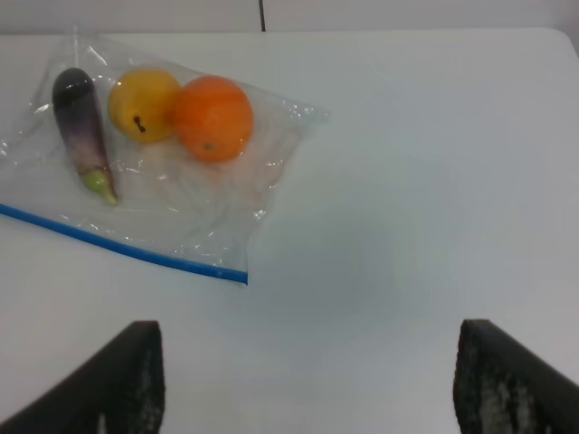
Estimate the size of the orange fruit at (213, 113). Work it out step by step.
Physical size ≈ 7.9 cm
Opposite edges: (213, 76), (213, 161)
Size in the image = 161 - 76 = 85 px
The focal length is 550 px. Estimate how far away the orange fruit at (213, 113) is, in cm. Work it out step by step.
Depth = focal length · physical size / size in the image = 550 · 7.9 / 85 = 51.1 cm
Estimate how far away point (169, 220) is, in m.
0.49
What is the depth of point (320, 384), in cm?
38.4
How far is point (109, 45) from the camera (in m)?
0.68
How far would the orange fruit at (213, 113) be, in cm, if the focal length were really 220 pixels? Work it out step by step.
Depth = focal length · physical size / size in the image = 220 · 7.9 / 85 = 20.4 cm
